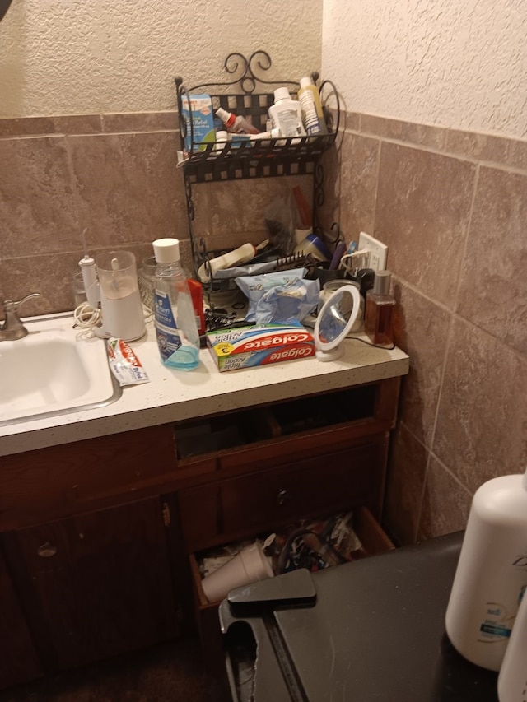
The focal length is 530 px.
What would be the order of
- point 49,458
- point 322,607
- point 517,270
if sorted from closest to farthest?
point 322,607
point 517,270
point 49,458

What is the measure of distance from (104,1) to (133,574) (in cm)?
119

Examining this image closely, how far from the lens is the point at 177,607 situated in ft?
4.04

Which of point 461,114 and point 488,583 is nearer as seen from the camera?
point 488,583

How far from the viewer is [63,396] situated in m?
1.19

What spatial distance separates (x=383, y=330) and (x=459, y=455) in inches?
11.3

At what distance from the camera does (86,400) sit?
974 millimetres

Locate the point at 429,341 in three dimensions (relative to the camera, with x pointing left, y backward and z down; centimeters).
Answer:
(-31, -101, -2)

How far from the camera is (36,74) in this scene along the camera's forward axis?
3.63ft

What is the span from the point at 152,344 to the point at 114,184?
39cm

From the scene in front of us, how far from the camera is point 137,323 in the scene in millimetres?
1162

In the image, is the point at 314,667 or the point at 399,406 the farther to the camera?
the point at 399,406

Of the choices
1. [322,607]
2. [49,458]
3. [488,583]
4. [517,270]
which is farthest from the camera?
[49,458]

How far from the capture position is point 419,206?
0.97 m

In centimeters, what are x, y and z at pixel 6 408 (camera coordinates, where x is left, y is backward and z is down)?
(56, -117, 13)

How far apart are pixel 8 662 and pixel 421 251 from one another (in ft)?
3.95

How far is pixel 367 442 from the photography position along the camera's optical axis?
119cm

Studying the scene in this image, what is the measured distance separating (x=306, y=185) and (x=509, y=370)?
78 centimetres

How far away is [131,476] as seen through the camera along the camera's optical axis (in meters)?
1.02

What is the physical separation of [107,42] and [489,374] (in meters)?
1.01

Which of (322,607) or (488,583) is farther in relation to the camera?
(322,607)

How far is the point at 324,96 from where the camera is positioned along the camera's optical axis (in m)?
1.27

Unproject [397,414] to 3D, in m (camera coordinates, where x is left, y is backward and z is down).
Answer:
(-0.30, -1.18, 0.14)
